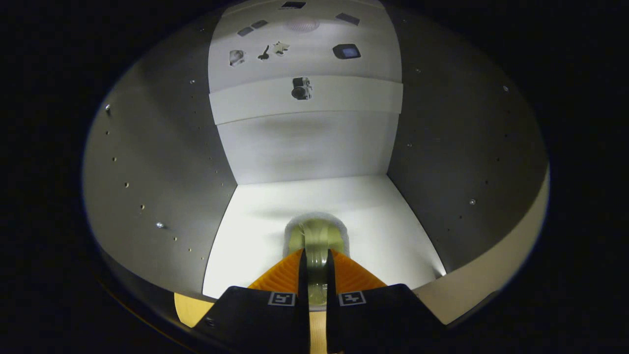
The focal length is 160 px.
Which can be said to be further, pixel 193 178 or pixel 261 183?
pixel 261 183

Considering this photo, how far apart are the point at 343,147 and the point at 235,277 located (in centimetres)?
31.6

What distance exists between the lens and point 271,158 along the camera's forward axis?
0.301 meters

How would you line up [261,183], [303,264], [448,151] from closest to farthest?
1. [303,264]
2. [448,151]
3. [261,183]

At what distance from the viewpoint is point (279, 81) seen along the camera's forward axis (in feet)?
0.679

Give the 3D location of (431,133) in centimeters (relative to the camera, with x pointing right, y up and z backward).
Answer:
(16.9, 8.6, -18.8)

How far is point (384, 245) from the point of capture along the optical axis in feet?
0.700

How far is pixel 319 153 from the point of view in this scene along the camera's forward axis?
306mm

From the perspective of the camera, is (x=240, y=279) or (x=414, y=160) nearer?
(x=240, y=279)

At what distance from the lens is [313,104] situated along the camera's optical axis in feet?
0.788

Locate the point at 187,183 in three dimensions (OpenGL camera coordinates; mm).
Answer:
(-185, 0, -173)

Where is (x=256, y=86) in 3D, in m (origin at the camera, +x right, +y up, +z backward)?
(-0.103, 0.183, -0.206)

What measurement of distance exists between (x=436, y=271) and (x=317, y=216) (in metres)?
0.212

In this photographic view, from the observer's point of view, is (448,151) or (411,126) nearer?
(448,151)

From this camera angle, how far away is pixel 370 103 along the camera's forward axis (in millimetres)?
244

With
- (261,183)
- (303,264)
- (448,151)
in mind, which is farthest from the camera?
(261,183)

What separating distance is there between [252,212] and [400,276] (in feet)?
0.897

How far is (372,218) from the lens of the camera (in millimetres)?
259

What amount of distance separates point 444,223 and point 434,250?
5.9 centimetres

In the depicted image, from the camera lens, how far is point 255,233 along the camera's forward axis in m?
0.237

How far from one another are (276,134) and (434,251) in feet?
1.169

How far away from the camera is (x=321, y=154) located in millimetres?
309

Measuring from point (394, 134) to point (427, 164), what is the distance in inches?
4.41
